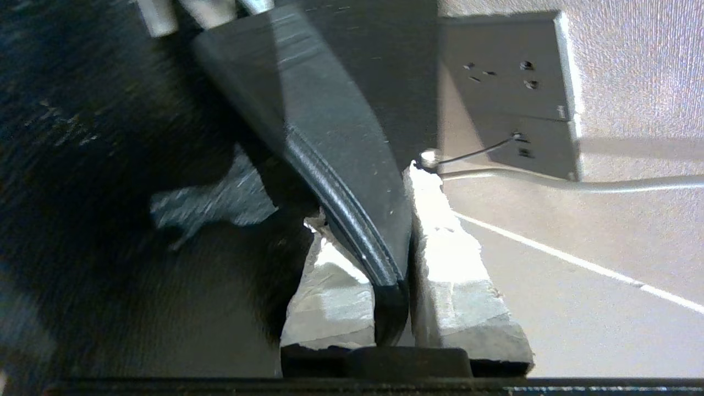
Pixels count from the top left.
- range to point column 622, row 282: 45.8 centimetres
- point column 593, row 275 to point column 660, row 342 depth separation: 7.1 centimetres
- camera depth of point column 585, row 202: 35.2 centimetres
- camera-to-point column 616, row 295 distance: 45.5 centimetres
